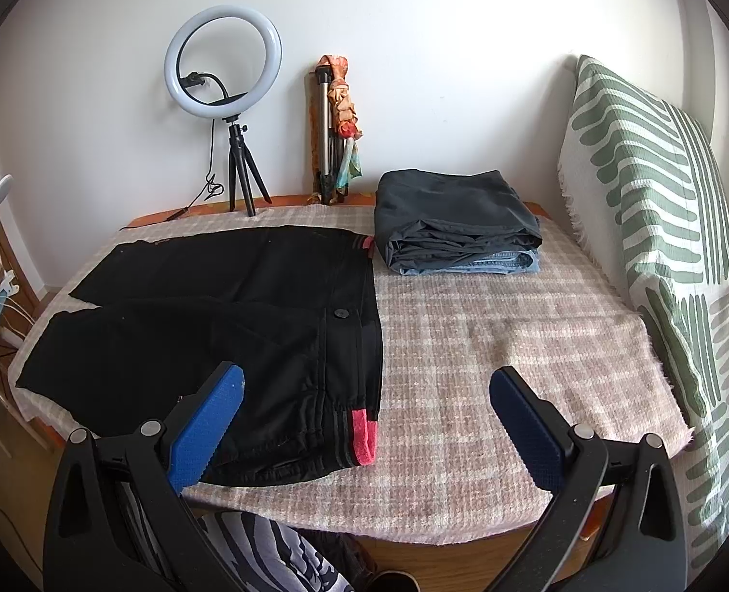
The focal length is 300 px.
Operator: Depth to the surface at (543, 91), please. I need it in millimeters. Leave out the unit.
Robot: 473
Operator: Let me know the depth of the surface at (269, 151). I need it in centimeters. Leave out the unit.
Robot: 61.5
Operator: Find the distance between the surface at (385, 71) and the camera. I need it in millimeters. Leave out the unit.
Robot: 492
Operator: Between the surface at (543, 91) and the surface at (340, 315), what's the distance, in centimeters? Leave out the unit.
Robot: 66.1
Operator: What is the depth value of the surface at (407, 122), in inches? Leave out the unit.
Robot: 22.3
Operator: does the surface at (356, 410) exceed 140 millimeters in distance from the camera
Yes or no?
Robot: Yes
